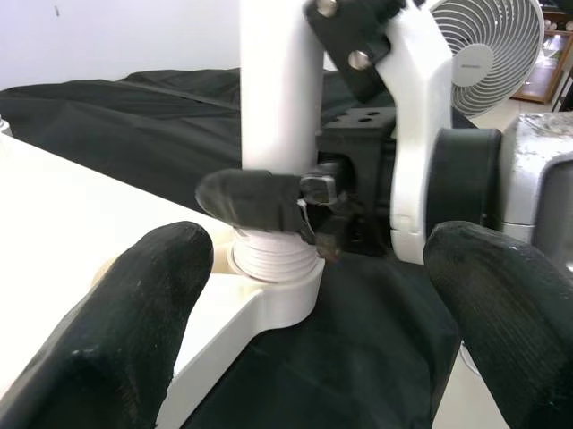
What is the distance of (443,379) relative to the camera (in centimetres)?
18.3

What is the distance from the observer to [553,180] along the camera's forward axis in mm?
98

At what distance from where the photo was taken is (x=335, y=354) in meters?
0.198

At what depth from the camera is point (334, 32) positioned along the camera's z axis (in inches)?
4.61

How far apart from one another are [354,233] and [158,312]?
8.7cm

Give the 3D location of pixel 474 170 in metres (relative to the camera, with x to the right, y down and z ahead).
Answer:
(0.056, -0.014, 0.112)

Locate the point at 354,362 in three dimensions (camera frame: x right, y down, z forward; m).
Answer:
(0.034, 0.078, 0.193)

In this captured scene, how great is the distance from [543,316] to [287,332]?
0.166 metres

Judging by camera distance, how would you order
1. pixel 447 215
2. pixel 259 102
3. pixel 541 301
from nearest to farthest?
pixel 541 301, pixel 447 215, pixel 259 102

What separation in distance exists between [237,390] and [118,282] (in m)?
0.139

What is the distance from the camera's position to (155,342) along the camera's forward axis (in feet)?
0.216

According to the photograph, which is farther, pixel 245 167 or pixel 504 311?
pixel 245 167

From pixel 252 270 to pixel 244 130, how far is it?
0.076m

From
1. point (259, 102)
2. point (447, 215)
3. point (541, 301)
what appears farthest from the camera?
point (259, 102)

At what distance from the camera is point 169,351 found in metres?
0.073

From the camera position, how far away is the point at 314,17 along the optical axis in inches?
4.74

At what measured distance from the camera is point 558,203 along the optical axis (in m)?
0.099

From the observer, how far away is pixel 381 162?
13.0 cm

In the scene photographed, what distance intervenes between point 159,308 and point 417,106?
3.82 inches

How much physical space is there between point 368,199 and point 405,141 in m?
0.023

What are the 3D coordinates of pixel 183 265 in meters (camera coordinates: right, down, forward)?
(-0.024, 0.011, 0.081)

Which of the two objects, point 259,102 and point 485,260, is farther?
point 259,102

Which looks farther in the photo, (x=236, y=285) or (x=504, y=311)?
(x=236, y=285)
